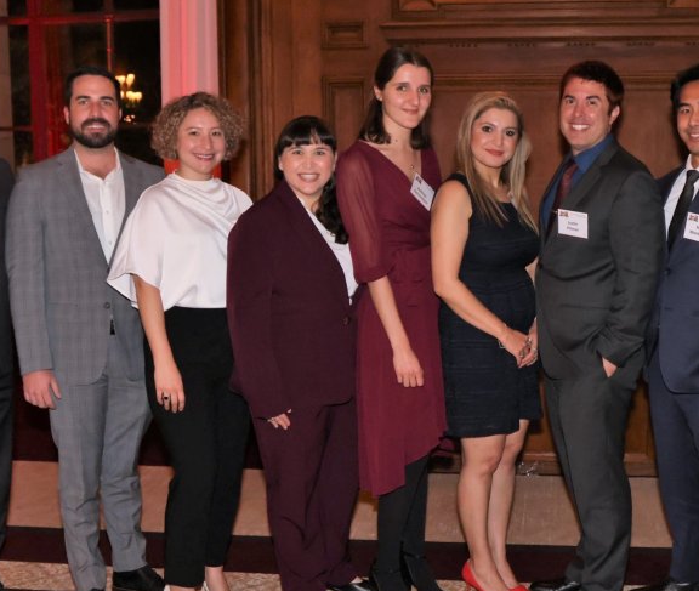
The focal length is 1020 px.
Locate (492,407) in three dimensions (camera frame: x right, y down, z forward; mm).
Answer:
(413, 324, 2962)

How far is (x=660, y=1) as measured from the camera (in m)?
4.70

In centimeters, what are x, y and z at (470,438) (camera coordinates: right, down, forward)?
(35, 42, 300)

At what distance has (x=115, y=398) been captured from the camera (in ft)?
10.0

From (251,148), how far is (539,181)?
142cm

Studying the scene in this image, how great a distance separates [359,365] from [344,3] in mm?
2539

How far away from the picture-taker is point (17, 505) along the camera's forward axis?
4248mm

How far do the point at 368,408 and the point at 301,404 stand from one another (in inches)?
8.1

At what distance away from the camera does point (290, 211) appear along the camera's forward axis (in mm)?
2849

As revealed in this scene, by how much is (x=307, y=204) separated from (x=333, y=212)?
0.08 metres

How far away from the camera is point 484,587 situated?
10.3 feet

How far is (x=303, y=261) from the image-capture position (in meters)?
2.83

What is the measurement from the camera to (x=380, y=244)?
284cm

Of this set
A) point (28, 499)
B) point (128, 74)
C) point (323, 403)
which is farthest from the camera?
point (128, 74)

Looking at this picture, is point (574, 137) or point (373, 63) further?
point (373, 63)

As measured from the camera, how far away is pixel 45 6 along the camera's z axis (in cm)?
598

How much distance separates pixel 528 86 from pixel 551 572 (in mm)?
2363

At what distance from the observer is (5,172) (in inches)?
120

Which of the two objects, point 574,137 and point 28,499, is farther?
point 28,499

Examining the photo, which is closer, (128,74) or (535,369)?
(535,369)

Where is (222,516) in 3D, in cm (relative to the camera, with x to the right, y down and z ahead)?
(-38, 66, 302)

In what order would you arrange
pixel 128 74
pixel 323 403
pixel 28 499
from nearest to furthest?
pixel 323 403 < pixel 28 499 < pixel 128 74

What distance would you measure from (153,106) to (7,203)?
9.62 ft
